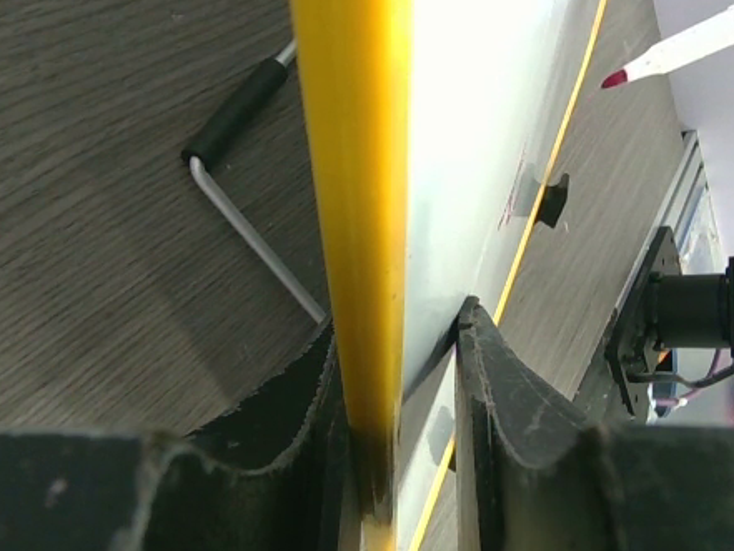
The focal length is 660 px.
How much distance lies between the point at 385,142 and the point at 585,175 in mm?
439

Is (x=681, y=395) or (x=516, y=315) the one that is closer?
(x=516, y=315)

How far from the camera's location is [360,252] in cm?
6.7

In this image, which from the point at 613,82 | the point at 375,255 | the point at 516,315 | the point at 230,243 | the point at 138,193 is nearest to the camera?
the point at 375,255

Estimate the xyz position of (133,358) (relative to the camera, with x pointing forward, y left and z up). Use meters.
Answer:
(0.195, 0.067, -0.024)

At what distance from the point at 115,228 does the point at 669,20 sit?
67.5cm

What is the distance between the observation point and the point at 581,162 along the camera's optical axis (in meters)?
0.461

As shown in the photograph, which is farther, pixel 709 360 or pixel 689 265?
pixel 689 265

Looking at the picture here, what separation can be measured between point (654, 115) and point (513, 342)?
37.4cm

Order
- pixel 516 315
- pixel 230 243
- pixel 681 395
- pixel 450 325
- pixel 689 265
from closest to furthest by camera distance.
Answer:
pixel 450 325, pixel 230 243, pixel 516 315, pixel 681 395, pixel 689 265

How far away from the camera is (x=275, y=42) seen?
240 mm

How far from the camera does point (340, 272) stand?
71 mm

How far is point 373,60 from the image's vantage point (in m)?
0.050

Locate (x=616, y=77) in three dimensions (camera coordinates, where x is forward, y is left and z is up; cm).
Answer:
(16.8, -6.7, 5.3)

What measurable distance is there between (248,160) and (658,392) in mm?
458

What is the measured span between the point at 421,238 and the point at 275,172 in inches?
6.22

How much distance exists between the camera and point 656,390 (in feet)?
1.803

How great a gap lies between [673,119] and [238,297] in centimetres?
61.4

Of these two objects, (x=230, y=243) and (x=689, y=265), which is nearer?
(x=230, y=243)

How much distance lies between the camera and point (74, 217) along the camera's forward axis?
0.598ft

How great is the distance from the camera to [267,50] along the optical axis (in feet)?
0.774

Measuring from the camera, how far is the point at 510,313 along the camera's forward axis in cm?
36.6

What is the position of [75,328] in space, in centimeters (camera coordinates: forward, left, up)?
(18.2, 7.8, -1.4)
